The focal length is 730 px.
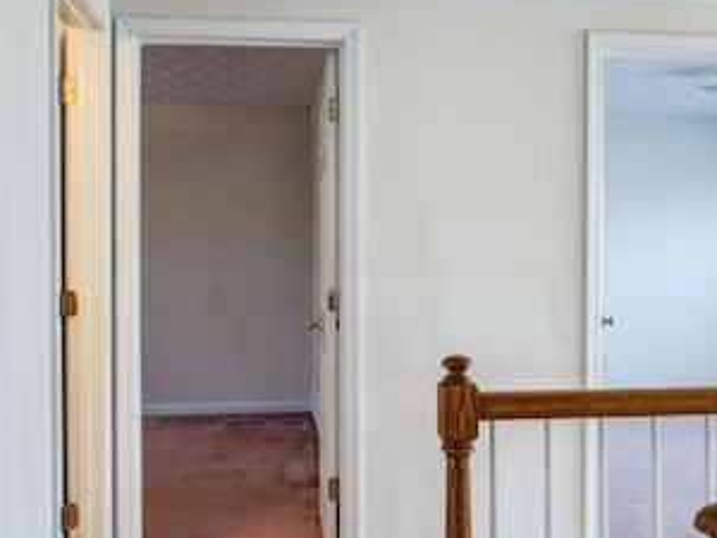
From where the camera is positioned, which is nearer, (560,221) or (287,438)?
(560,221)

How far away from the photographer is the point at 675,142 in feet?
18.4

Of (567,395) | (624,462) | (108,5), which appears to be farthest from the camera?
(624,462)

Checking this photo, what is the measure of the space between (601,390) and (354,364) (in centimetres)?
119

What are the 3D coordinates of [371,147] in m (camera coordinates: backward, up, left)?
(-2.61, 0.43, -0.06)

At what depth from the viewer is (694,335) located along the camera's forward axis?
221 inches

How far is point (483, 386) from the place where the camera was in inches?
104

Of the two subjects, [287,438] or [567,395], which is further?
[287,438]

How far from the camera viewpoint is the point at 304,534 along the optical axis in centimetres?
310

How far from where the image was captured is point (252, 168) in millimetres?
5448

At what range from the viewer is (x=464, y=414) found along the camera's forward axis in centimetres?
151

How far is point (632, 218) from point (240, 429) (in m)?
3.36

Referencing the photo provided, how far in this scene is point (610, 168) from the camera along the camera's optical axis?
18.4 ft

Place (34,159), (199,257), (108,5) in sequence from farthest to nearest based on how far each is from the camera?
(199,257) > (108,5) > (34,159)

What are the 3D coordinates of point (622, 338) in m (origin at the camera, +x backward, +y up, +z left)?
(-5.60, -0.55, -2.11)

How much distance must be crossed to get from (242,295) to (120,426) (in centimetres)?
292

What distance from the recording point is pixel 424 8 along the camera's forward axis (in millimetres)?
2615

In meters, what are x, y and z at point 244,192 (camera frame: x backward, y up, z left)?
(-5.46, 0.56, 0.80)

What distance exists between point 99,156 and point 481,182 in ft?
4.26

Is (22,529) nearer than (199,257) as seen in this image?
Yes

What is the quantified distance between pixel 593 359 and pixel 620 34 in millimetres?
1206

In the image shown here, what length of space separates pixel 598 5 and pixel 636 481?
7.95 feet

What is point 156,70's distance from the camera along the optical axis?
4.50 metres
